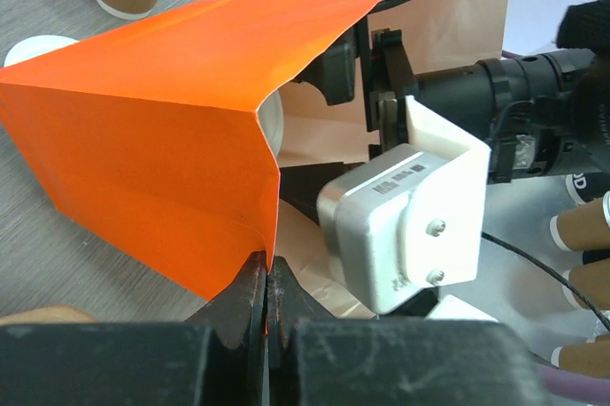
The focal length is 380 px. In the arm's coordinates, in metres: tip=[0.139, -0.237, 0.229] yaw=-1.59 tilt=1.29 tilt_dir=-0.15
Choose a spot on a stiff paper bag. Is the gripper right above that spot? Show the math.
Stiff paper bag: at (144, 150)
Where the gripper would land: (265, 260)
Error right in the picture ≈ -0.049 m
Error up in the picture ≈ 0.042 m
Picture right, in the arm's axes = (cos(yaw), sin(yaw)) = (cos(-1.59), sin(-1.59)) = (-0.019, -1.000)
Picture up, in the arm's axes = (-sin(yaw), cos(yaw)) = (1.000, -0.019)
Move = error right * picture right + error up * picture up = -0.049 * (-0.019, -1.000) + 0.042 * (1.000, -0.019) = (0.043, 0.048) m
Goal = tip + move = (0.139, -0.237) + (0.043, 0.048) = (0.182, -0.189) m
Length of the move = sqrt(0.043^2 + 0.048^2) = 0.064 m
Lined up (within 0.02 m)? 0.064 >= 0.02, so no
